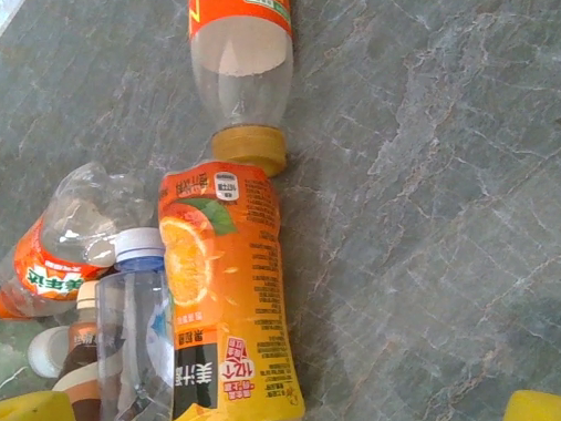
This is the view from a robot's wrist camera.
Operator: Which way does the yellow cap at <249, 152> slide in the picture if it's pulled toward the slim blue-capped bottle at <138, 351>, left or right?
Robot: left
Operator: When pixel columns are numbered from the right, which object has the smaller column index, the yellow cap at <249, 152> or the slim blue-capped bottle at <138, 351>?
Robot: the yellow cap
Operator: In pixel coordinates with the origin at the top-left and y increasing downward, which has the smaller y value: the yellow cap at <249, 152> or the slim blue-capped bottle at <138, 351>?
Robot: the yellow cap
